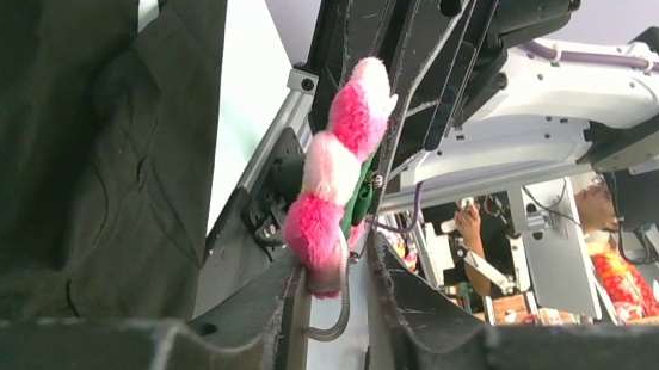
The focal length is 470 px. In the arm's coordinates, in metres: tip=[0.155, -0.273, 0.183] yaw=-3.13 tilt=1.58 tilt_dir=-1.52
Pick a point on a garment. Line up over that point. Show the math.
Garment: at (88, 115)
Going straight down, the gripper lands at: (0, 317)
Error right in the image: about 0.001 m
Error up in the image: about 0.138 m
Image right, in the arm's axes = (cos(yaw), sin(yaw)) = (cos(-3.13), sin(-3.13)) = (-1.000, -0.012)
Image up, in the arm's axes = (-sin(yaw), cos(yaw)) = (0.012, -1.000)
Move = error right * image right + error up * image up = 0.001 * (-1.000, -0.012) + 0.138 * (0.012, -1.000) = (0.001, -0.138) m
Target = tip + move = (0.155, -0.273) + (0.001, -0.138) = (0.156, -0.411) m
Length of the move = sqrt(0.001^2 + (-0.138)^2) = 0.138 m
Lined up to begin with (within 0.02 m)? 0.138 >= 0.02, so no
